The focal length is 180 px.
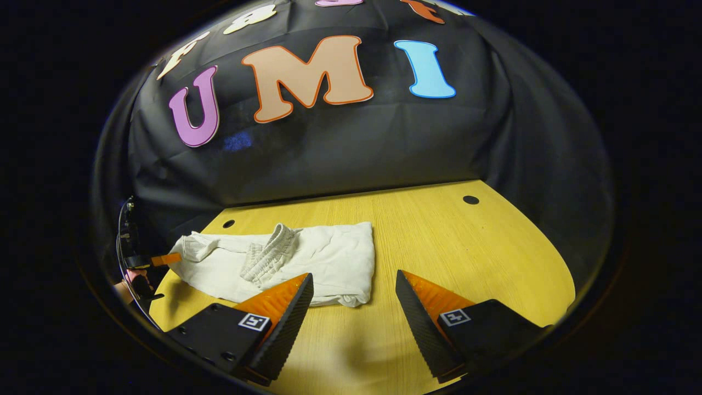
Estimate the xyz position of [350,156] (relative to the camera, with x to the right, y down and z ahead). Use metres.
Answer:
(-0.006, -0.152, 0.504)

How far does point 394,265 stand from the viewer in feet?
1.051

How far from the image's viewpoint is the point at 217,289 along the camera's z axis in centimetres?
25.2

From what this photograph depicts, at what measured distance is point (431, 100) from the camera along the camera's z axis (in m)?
0.386

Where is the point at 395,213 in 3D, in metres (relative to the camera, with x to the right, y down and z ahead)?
(0.122, 0.038, 0.486)

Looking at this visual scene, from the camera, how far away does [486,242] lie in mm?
321

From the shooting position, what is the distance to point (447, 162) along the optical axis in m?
0.530

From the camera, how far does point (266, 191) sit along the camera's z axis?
568 mm

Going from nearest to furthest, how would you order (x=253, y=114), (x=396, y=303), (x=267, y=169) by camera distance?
(x=396, y=303)
(x=253, y=114)
(x=267, y=169)

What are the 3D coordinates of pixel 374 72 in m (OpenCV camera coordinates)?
(0.057, -0.377, 0.329)

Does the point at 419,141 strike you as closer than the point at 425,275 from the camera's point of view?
No

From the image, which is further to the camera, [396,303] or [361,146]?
[361,146]

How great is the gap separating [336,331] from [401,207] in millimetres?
412

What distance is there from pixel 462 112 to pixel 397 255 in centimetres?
51.2

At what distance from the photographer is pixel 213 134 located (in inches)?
15.36

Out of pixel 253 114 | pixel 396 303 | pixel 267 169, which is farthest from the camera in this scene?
pixel 267 169

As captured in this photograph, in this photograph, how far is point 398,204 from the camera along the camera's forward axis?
524mm

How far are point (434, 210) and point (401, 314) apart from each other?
0.348 metres

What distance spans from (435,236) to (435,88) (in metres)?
0.462

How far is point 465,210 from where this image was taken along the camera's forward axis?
44.8cm

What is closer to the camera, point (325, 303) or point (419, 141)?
point (325, 303)

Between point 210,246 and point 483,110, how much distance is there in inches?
39.16

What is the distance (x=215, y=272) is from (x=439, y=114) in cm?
78.2
